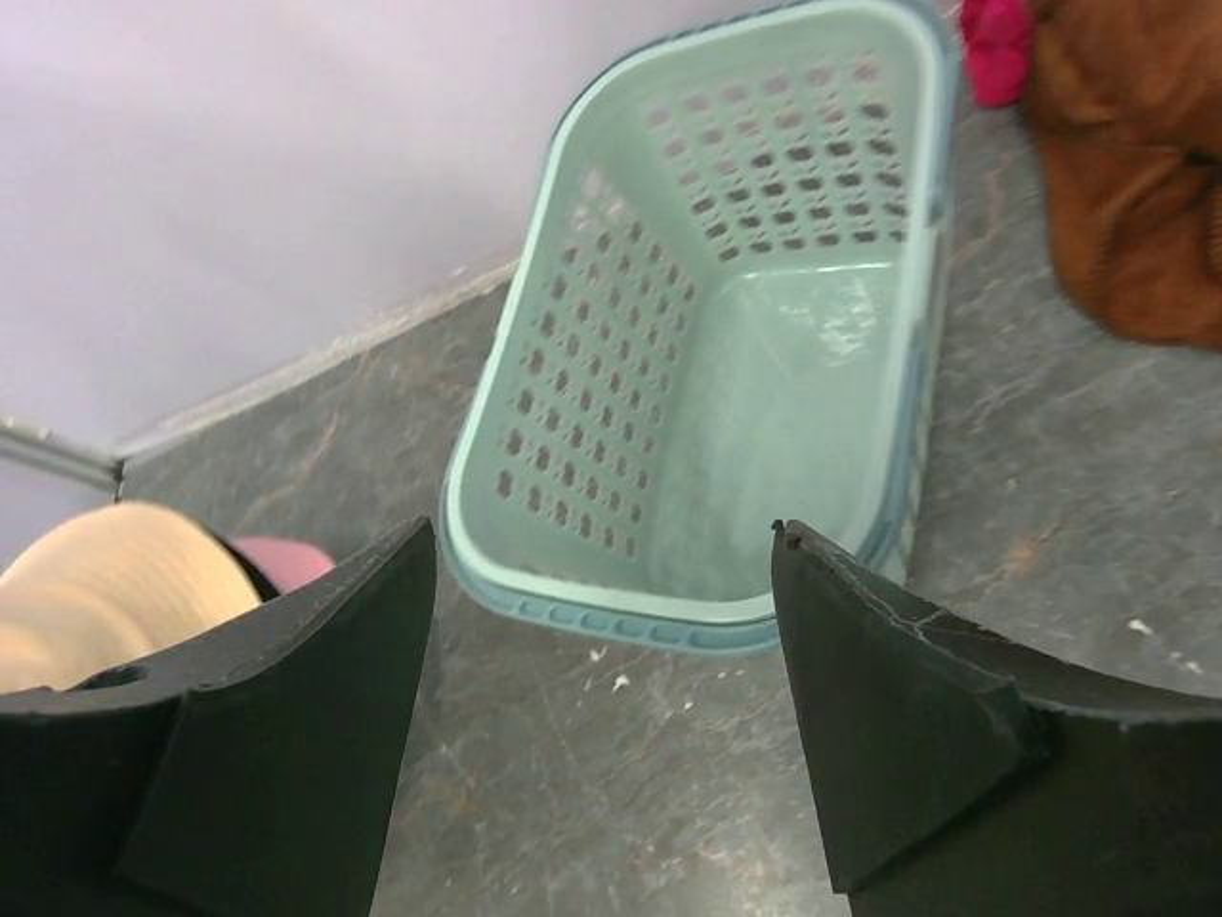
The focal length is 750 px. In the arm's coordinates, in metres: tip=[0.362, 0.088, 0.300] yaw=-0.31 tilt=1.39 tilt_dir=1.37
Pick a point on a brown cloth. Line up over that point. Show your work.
Brown cloth: at (1121, 106)
Spot straight below the gripper: (886, 719)
Gap right in the picture ≈ 0.175 m
Gap up in the picture ≈ 0.278 m
Picture right, in the arm's axes = (cos(yaw), sin(yaw)) = (cos(-0.31), sin(-0.31)) = (0.952, -0.305)
Picture up, in the arm's axes = (-sin(yaw), cos(yaw)) = (0.305, 0.952)
Move = gap right × picture right + gap up × picture up = 0.175 × (0.952, -0.305) + 0.278 × (0.305, 0.952) = (0.251, 0.211) m
Goal = tip + move = (0.362, 0.088) + (0.251, 0.211) = (0.613, 0.299) m
Length of the move = √(0.251² + 0.211²) = 0.328 m
Lined up before the move (within 0.02 m)? 0.328 ≥ 0.02, so no
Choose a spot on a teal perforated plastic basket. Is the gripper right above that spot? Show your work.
Teal perforated plastic basket: at (711, 371)
Spot straight below the gripper: (886, 719)
Gap right in the picture ≈ -0.074 m
Gap up in the picture ≈ 0.223 m
Picture right, in the arm's axes = (cos(yaw), sin(yaw)) = (cos(-0.31), sin(-0.31)) = (0.952, -0.305)
Picture up, in the arm's axes = (-sin(yaw), cos(yaw)) = (0.305, 0.952)
Move = gap right × picture right + gap up × picture up = -0.074 × (0.952, -0.305) + 0.223 × (0.305, 0.952) = (-0.002, 0.235) m
Goal = tip + move = (0.362, 0.088) + (-0.002, 0.235) = (0.360, 0.323) m
Length of the move = √((-0.002)² + 0.235²) = 0.235 m
Lined up (within 0.02 m)? 0.235 ≥ 0.02, so no
